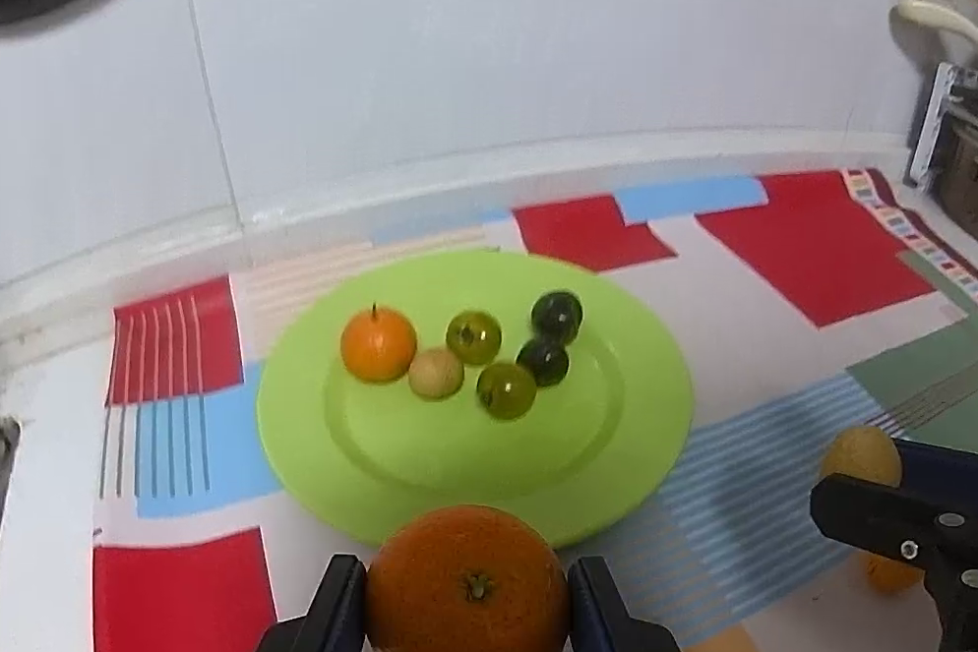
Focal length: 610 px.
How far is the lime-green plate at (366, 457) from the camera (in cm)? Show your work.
Physical span: about 21.6 cm
Edges: (259, 393), (692, 400)
Apparent span = sqrt((692 - 259)^2 + (400 - 393)^2) = 433 px
Distance from the camera = focal length * physical span / apparent span = 610 * 21.6 / 433 = 30.4 cm
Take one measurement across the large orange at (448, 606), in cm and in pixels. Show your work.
Physical span: about 3.6 cm
Edges: (366, 606), (568, 606)
Apparent span = 568 - 366 = 202 px
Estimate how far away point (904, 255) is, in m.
0.42
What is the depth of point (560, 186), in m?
0.42
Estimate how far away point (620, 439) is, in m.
0.28
